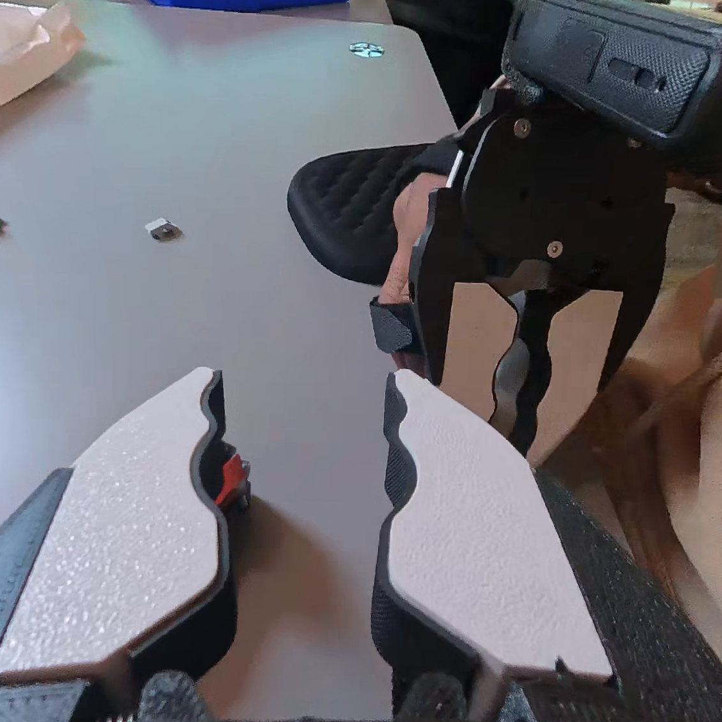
1. How much distance separates the camera from the point at <274, 689>?
[A] 9 cm
[B] 17 cm
[C] 61 cm
[D] 32 cm
[B]
2. What's the spatial distance between the point at <278, 160> and the point at <632, 440>?
[A] 31 cm
[B] 54 cm
[C] 96 cm
[A]
3. nearer the camera? the point at <278, 160> or the point at <62, 258>
[A] the point at <62, 258>
[B] the point at <278, 160>
[A]
4. Estimate the distance between the camera and the point at <1, 469>.
[A] 2 cm
[B] 21 cm
[C] 5 cm
[D] 10 cm
[B]
5. Let me know whether the point at <420, 105> is farther from the camera than 20 cm.
[A] Yes
[B] No
[A]
6. Could you work out the distance between the point at <1, 469> and the point at <62, 258>?
[A] 29 cm
[B] 20 cm
[C] 14 cm
[C]
7. depth of the point at <312, 456>
[A] 24 cm
[B] 11 cm
[C] 50 cm
[A]
